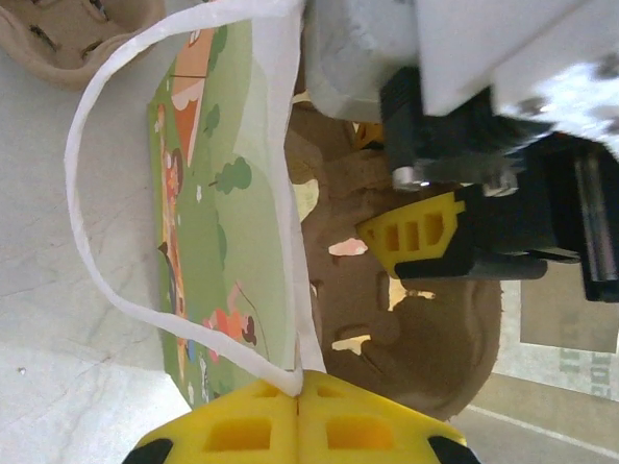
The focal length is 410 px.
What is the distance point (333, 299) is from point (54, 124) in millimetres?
242

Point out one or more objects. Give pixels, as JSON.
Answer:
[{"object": "white bag", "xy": [227, 196]}]

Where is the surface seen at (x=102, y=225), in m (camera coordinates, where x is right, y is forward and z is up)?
(-0.154, 0.297, 0.005)

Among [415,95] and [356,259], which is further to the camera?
[356,259]

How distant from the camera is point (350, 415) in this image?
0.07 metres

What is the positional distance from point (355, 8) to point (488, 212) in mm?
72

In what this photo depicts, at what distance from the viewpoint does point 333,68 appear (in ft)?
0.23

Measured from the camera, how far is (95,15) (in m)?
0.29

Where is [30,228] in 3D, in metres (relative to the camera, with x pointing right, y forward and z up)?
(-0.195, 0.276, 0.002)

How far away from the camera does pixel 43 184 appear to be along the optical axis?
0.28m

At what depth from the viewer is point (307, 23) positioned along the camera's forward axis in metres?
0.08

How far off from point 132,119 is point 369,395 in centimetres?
30.4

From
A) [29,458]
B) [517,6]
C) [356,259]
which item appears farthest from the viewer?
[29,458]

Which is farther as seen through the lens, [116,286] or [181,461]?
[116,286]

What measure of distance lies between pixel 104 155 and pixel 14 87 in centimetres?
7.3

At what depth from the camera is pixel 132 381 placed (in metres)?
0.30

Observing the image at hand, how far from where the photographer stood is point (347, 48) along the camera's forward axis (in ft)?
0.21

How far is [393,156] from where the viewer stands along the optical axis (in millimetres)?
73
